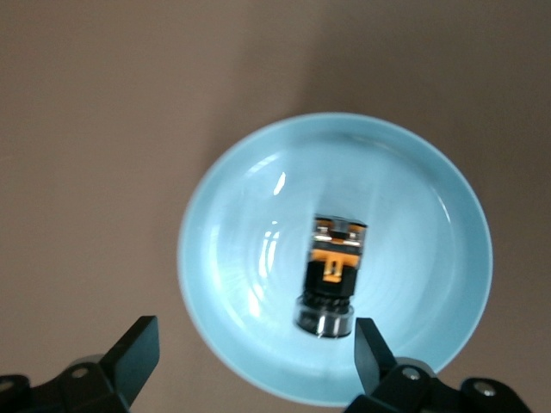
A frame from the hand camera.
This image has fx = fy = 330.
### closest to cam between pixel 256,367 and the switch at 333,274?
the switch at 333,274

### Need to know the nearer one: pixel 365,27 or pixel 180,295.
pixel 365,27

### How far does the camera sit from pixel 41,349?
approximately 26.1 centimetres

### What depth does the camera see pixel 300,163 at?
approximately 20.3 centimetres

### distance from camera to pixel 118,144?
approximately 22.0 centimetres

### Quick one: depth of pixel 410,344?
approximately 21.7 centimetres

